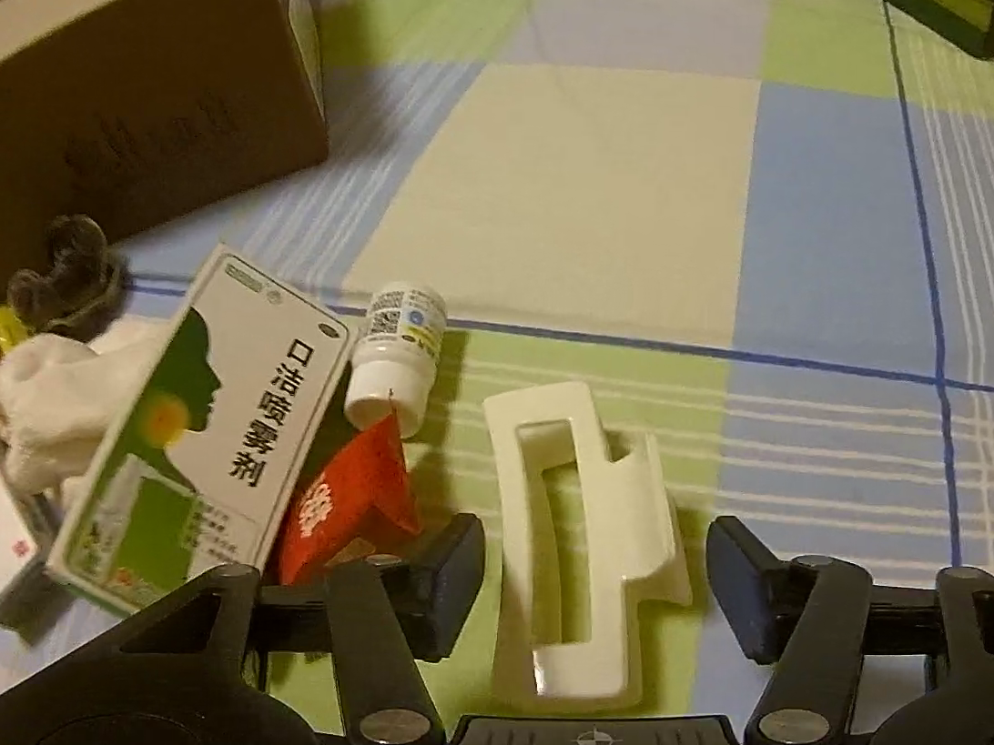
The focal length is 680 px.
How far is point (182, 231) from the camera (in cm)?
27.7
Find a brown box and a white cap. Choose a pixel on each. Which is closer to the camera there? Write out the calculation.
Brown box: at (137, 80), depth: about 22.1 cm
White cap: at (380, 384), depth: about 19.5 cm
Comparison: 19.5 < 22.1
Closer to the camera: white cap
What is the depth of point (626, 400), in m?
0.216
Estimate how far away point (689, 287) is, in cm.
24.2
